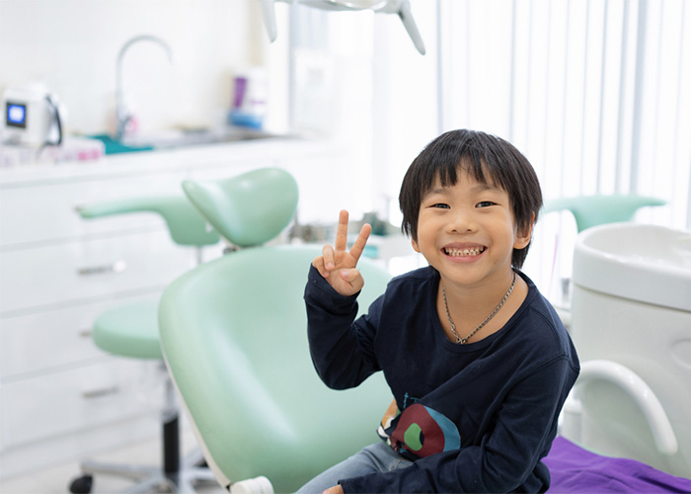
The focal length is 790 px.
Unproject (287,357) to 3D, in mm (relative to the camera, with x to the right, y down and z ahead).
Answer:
(-117, 222, 1593)

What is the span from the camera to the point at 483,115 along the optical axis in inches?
106

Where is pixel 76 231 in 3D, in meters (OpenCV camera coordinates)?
(-0.88, -0.05, 2.58)

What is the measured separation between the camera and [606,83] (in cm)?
230

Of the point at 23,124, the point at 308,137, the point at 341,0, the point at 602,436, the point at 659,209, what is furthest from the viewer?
the point at 308,137

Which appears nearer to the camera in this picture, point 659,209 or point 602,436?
point 602,436

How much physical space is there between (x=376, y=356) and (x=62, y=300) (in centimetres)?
161

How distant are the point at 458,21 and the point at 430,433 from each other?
1.87 m

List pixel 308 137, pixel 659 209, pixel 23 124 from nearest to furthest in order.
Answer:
1. pixel 659 209
2. pixel 23 124
3. pixel 308 137

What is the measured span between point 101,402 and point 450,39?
174 centimetres

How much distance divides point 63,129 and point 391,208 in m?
1.23

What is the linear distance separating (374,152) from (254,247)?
165 centimetres

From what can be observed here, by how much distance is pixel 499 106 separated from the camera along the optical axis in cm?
264

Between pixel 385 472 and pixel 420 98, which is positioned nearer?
pixel 385 472

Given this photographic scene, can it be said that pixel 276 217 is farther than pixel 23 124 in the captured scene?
No

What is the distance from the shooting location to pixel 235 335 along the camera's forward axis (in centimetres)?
152

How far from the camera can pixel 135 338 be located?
2119 mm

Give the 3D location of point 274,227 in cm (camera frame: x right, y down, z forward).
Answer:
(-15, -4, 162)

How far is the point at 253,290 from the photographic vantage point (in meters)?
1.60

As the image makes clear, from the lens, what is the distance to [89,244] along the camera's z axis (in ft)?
8.57

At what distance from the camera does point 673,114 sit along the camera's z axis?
7.13ft

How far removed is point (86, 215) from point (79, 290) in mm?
499

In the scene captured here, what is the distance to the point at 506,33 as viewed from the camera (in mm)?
2549
